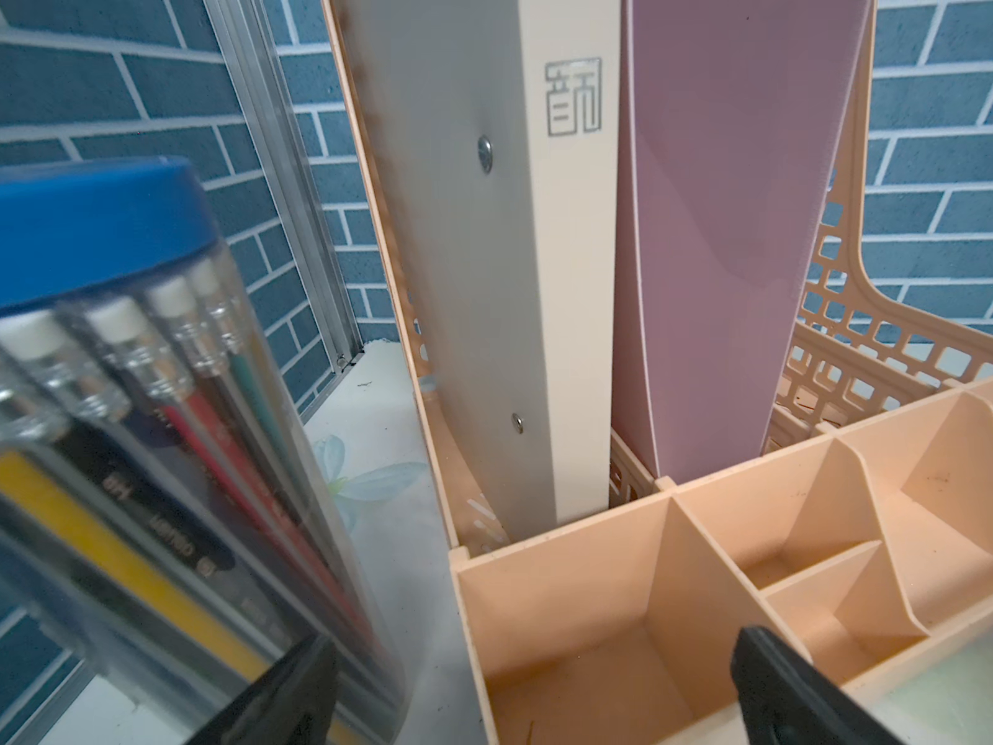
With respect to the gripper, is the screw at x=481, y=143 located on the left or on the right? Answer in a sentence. To center on the screw at x=481, y=143, the arm must translate left.
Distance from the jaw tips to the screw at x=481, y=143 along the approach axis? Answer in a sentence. For the fingertips to be even with the screw at x=481, y=143, the arm must advance 0.067 metres.
